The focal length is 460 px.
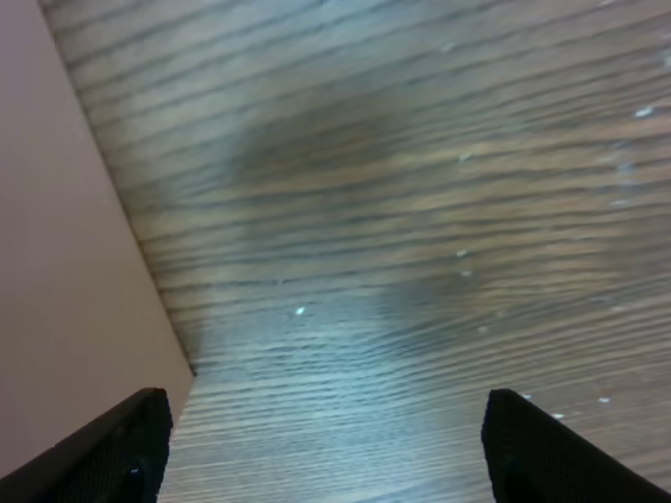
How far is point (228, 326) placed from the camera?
0.644ft

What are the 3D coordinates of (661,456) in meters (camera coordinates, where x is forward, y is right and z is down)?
(0.229, 0.161, 0.101)

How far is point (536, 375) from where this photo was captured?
0.689 feet

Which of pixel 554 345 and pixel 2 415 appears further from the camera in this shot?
pixel 554 345

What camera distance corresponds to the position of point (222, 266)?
187 mm

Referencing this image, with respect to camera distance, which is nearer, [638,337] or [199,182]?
[199,182]

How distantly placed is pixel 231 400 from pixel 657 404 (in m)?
0.201

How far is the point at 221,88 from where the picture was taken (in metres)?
0.163

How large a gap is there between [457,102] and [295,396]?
144 millimetres

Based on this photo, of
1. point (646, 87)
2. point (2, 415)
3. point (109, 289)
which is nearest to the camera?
point (2, 415)

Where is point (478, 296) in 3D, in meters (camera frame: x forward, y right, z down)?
(0.196, 0.061, 0.019)

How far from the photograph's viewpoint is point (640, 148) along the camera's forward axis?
176mm

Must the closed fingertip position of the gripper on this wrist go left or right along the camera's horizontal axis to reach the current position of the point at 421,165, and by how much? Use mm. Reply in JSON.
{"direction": "right", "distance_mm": 37}

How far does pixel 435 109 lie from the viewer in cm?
16.9

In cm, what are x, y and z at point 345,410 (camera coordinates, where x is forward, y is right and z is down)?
(21.3, 0.5, 7.4)

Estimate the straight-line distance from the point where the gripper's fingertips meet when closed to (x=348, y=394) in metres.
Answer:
0.120

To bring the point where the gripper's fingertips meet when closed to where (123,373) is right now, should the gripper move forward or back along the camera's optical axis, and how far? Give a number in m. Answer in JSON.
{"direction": "forward", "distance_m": 0.051}

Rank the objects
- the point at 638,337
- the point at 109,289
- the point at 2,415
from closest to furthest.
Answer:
the point at 2,415
the point at 109,289
the point at 638,337

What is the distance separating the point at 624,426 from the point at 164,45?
0.262 m

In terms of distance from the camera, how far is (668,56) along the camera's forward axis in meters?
0.165

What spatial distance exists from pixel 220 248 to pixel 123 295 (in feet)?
0.141

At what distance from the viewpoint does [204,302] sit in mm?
192

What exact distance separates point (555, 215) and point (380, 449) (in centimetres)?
13.4

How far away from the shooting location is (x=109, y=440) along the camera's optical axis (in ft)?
0.233

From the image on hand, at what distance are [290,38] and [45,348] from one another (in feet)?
0.410

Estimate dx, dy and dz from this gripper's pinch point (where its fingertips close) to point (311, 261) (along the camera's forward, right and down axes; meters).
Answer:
(0.093, -0.006, -0.030)

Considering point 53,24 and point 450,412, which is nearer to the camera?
point 53,24
